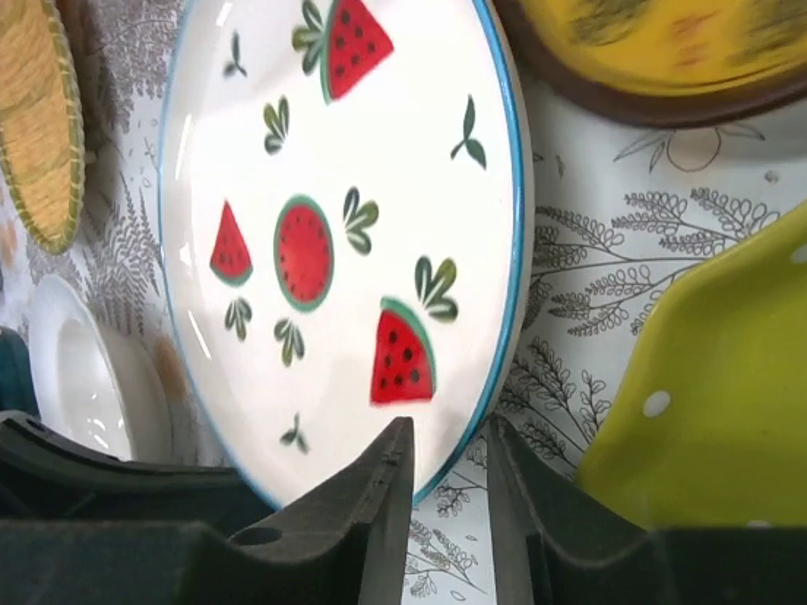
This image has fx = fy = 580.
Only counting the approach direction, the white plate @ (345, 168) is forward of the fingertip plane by 9 cm.
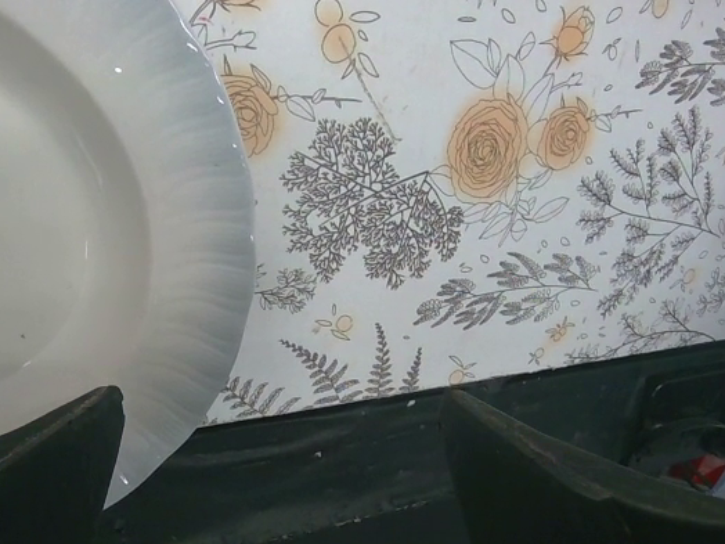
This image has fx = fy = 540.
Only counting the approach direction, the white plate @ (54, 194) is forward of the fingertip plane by 5 cm.
